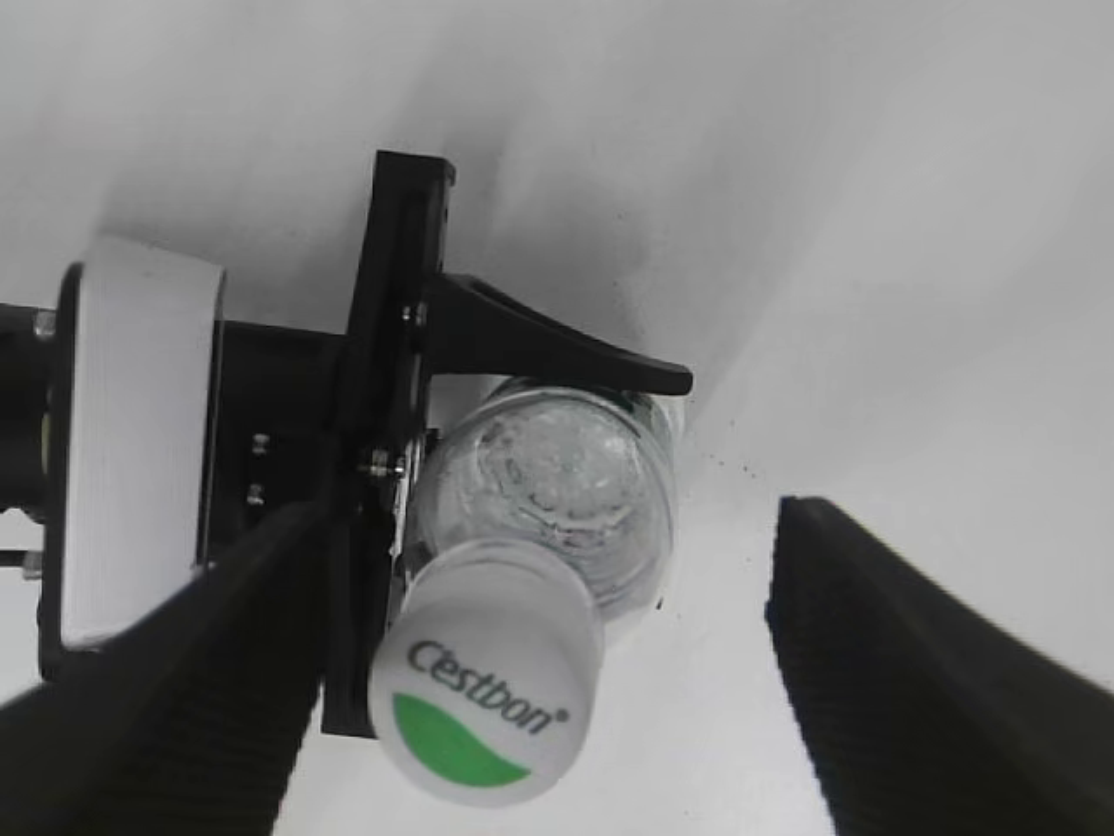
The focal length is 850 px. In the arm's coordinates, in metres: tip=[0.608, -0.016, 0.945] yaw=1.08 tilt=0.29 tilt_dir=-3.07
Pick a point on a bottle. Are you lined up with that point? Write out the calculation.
Bottle: at (559, 488)
Going straight down, the gripper lands at: (595, 447)
Gap right in the picture ≈ -0.008 m
Gap up in the picture ≈ -0.009 m
Picture right, in the arm's axes = (cos(yaw), sin(yaw)) = (cos(1.08), sin(1.08)) = (0.471, 0.882)
Picture up, in the arm's axes = (-sin(yaw), cos(yaw)) = (-0.882, 0.471)
Move = gap right · picture right + gap up · picture up = -0.008 · (0.471, 0.882) + (-0.009) · (-0.882, 0.471) = (0.004, -0.011) m
New position = tip + move = (0.608, -0.016) + (0.004, -0.011) = (0.612, -0.027) m
Distance to move = √(0.004² + (-0.011)²) = 0.012 m
Lined up (within 0.02 m)? 0.012 < 0.02, so yes
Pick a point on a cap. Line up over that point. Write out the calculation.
Cap: at (486, 694)
Going straight down, the gripper lands at: (595, 447)
Gap right in the picture ≈ -0.008 m
Gap up in the picture ≈ -0.017 m
Picture right, in the arm's axes = (cos(yaw), sin(yaw)) = (cos(1.08), sin(1.08)) = (0.471, 0.882)
Picture up, in the arm's axes = (-sin(yaw), cos(yaw)) = (-0.882, 0.471)
Move = gap right · picture right + gap up · picture up = -0.008 · (0.471, 0.882) + (-0.017) · (-0.882, 0.471) = (0.011, -0.015) m
New position = tip + move = (0.608, -0.016) + (0.011, -0.015) = (0.619, -0.031) m
Distance to move = √(0.011² + (-0.015)²) = 0.019 m
Lined up before the move (within 0.02 m)? 0.019 < 0.02, so yes
